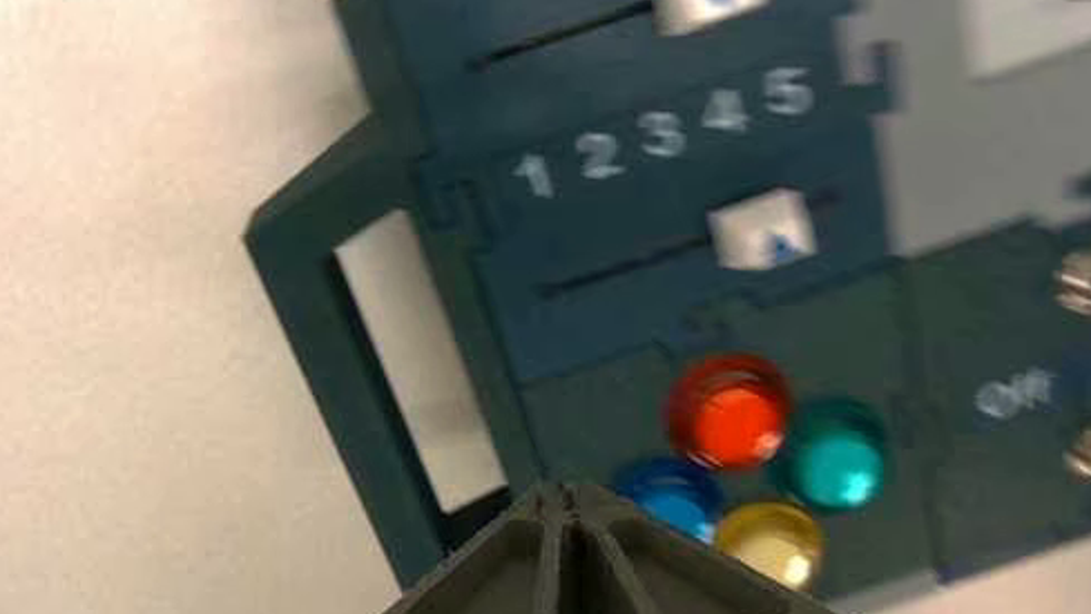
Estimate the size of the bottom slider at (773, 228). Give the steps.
Actual size: about 2.5 cm
Endpoints: (715, 247), (811, 217)
Size in pixels = sqrt((811 - 715)^2 + (247 - 217)^2) = 101 px
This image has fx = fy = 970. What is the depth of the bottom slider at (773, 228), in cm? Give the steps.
Depth = focal length * actual size / size in pixels = 970 * 2.5 / 101 = 24.0 cm
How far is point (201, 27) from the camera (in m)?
0.273
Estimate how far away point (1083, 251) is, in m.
0.244
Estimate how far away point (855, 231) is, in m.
0.234
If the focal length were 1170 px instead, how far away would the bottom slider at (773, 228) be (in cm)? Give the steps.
Depth = focal length * actual size / size in pixels = 1170 * 2.5 / 101 = 29.0 cm
